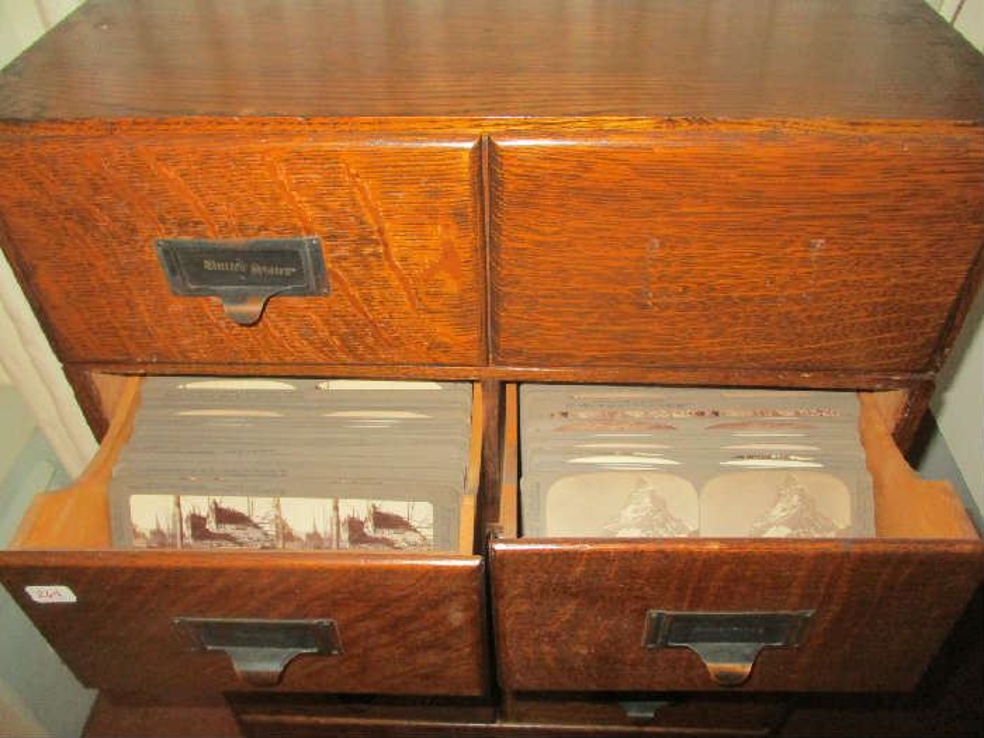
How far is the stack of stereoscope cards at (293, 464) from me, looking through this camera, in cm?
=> Close to 63cm.
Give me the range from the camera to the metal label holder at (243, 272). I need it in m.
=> Approximately 0.55m.
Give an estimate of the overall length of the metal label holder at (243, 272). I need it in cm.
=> I'd say 7cm.
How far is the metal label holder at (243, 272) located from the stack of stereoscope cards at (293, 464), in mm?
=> That's roughly 125mm.
